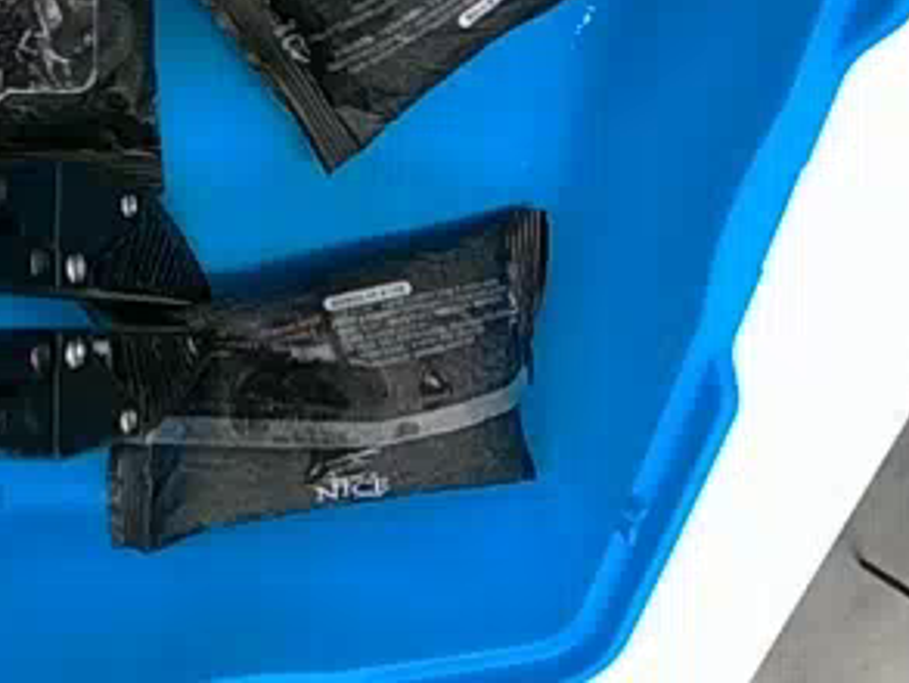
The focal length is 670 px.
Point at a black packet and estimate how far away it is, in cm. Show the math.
Position in the image: (333, 398)
Endpoints: (308, 263), (353, 501)
Apparent size = √((353 - 308)² + (501 - 263)²) = 242 px
True size ≈ 7.4 cm
Distance = focal length × true size / apparent size = 670 × 7.4 / 242 = 20.5 cm
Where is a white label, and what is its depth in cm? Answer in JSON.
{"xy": [479, 7], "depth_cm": 14.6}
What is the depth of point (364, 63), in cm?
15.5
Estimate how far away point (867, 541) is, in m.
1.806
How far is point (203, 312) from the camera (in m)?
0.186
